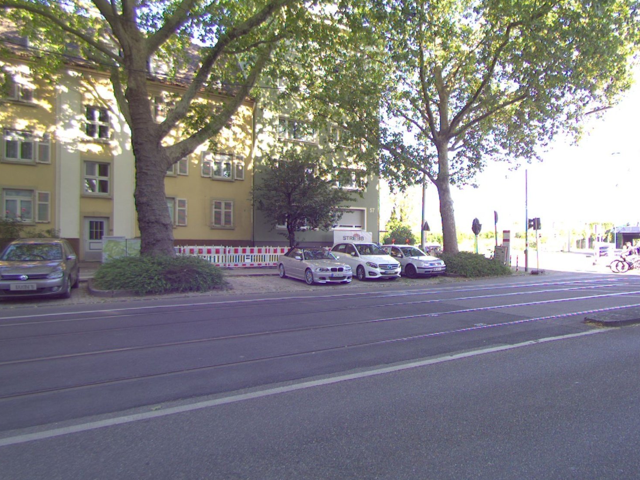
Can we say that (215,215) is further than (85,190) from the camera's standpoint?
Yes

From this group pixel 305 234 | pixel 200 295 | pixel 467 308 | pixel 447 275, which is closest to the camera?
pixel 467 308

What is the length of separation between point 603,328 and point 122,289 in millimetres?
12018

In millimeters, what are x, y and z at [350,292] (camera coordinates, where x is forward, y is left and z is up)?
(11776, -848, -1395)

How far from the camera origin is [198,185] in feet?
88.6

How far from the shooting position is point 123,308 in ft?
30.2

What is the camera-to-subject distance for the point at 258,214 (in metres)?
28.3

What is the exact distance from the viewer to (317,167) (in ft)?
84.7

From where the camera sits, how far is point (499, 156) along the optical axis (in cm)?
2575

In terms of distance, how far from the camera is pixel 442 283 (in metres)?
14.5

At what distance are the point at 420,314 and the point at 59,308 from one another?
748 cm

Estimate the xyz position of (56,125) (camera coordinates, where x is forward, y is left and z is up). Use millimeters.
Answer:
(23651, 13653, 5735)

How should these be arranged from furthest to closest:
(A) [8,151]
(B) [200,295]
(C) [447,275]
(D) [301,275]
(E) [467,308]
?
1. (A) [8,151]
2. (C) [447,275]
3. (D) [301,275]
4. (B) [200,295]
5. (E) [467,308]

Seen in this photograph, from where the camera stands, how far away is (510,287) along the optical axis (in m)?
13.0

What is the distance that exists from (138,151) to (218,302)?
7.19 metres

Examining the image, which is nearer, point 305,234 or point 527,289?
point 527,289

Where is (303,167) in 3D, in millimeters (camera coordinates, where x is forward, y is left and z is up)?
(27484, 984, 4473)

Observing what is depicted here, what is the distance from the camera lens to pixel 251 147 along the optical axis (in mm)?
28450

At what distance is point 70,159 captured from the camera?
2384 centimetres

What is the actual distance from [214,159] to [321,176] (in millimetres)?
7276

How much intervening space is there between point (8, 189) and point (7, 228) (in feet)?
6.34

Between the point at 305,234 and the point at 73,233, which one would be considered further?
the point at 305,234

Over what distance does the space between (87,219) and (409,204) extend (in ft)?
158
